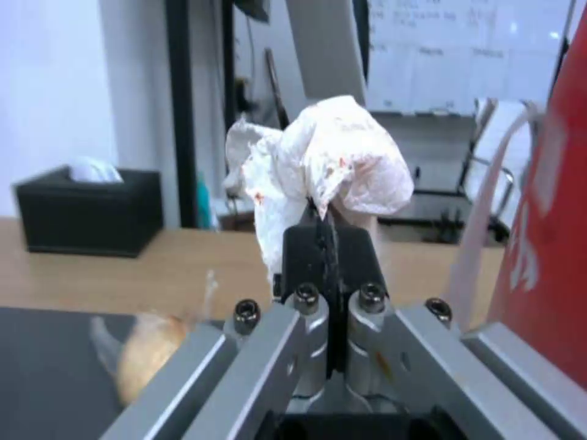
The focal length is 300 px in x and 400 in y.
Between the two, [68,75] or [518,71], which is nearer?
[68,75]

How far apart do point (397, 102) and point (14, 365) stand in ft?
8.58

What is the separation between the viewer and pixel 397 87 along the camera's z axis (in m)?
2.47

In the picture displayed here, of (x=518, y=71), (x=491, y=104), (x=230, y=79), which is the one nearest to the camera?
(x=230, y=79)

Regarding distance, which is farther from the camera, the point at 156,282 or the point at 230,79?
the point at 230,79

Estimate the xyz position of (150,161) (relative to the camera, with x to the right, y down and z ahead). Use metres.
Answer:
(-0.360, -0.109, 0.745)

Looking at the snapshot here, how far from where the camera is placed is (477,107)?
204.0 cm

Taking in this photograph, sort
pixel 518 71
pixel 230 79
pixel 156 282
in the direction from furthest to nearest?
1. pixel 518 71
2. pixel 230 79
3. pixel 156 282

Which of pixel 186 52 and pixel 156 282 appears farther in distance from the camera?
pixel 186 52

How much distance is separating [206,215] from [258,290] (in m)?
0.49

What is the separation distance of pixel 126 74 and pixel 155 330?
50.5cm

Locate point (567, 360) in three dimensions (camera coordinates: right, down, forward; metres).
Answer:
(0.100, 0.039, 0.107)

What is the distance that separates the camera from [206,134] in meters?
1.15

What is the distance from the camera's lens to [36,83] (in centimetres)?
58.3

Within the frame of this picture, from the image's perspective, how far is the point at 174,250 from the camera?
1.883ft

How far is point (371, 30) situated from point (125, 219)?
2358 millimetres

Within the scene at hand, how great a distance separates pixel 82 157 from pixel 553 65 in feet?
10.81

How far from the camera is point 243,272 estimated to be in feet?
1.72

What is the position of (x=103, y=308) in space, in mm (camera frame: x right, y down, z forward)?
(-274, 97, 424)

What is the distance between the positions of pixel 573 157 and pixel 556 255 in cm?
2.9

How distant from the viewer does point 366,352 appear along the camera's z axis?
9.5 centimetres

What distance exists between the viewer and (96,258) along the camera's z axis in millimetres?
534

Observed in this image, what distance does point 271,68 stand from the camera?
102.02 inches
